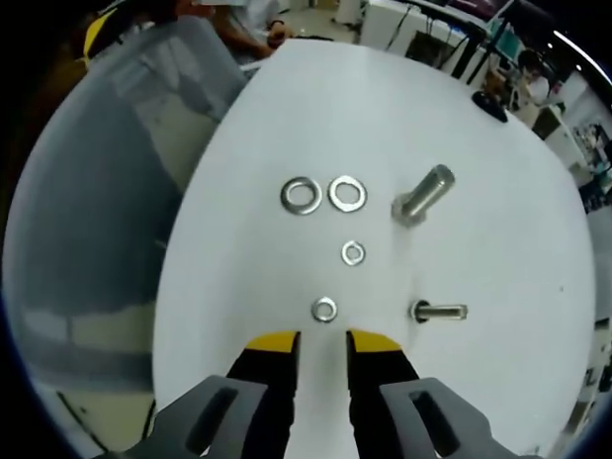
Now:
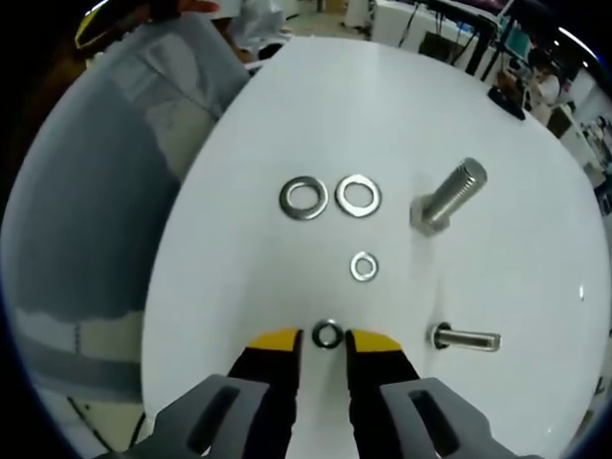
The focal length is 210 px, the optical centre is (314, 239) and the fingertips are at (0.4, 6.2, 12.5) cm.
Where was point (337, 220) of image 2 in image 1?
[329, 214]
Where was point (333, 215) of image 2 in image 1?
[326, 210]
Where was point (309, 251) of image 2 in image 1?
[306, 241]
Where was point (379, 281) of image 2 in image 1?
[365, 265]
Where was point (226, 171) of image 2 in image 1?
[230, 172]
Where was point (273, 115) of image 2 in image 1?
[271, 119]
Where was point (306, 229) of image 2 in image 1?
[303, 223]
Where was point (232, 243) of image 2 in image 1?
[238, 237]
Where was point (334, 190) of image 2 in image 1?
[327, 189]
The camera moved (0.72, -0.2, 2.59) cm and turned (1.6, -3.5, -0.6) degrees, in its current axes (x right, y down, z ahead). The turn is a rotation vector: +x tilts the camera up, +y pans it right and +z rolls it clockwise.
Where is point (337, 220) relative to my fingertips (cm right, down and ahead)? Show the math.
Same point in image 1: (329, 214)
Lens distortion: small
Without the rotation = (329, 214) rotated by (-1.6, 3.5, 0.6) degrees = (342, 220)
Parallax in x = 342 - 337 = 5 px, too small to triangulate
Depth ≈ 14.5 cm
Right of the camera = (x - centre x) · depth / focal length = (337 - 314) · 14.5 / 210 = 1.6 cm
Down from the camera = (y - centre y) · depth / focal length = (220 - 239) · 14.5 / 210 = -1.3 cm
Offset = (right, down, depth) - fingertips = (1.6, -1.3, 14.5) - (0.4, 6.2, 12.5) = (1.2, -7.5, 2.0) cm
Between the fingers? no
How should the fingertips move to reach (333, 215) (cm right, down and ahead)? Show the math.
Same point in image 1: (326, 210)
Lens distortion: small
Without the rotation = (326, 210) rotated by (-1.6, 3.5, 0.6) degrees = (339, 216)
Parallax in x = 339 - 333 = 6 px, too small to triangulate
Depth ≈ 14.6 cm
Right of the camera = (x - centre x) · depth / focal length = (333 - 314) · 14.6 / 210 = 1.3 cm
Down from the camera = (y - centre y) · depth / focal length = (215 - 239) · 14.6 / 210 = -1.7 cm
Offset = (right, down, depth) - fingertips = (1.3, -1.7, 14.6) - (0.4, 6.2, 12.5) = (0.9, -7.9, 2.1) cm
Between the fingers? no
